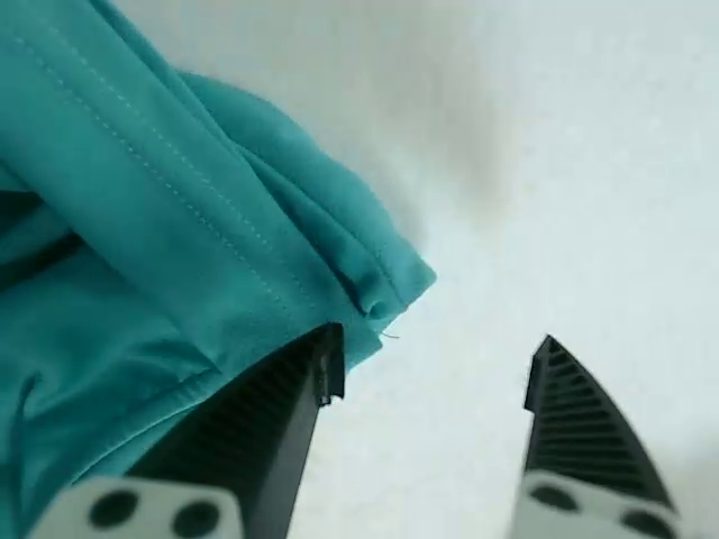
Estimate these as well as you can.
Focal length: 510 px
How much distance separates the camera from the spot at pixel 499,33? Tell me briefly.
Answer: Estimated at 13.3 centimeters.
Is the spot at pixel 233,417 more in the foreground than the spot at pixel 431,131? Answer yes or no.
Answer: Yes.
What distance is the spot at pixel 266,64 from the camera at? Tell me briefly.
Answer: Depth: 13.2 centimeters.
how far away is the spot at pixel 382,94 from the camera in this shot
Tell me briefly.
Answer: Estimated at 13.6 centimeters.
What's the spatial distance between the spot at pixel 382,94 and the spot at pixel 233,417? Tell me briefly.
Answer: About 9.0 centimeters apart.
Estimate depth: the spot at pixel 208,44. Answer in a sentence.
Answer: The camera is 12.9 centimeters from the spot at pixel 208,44.
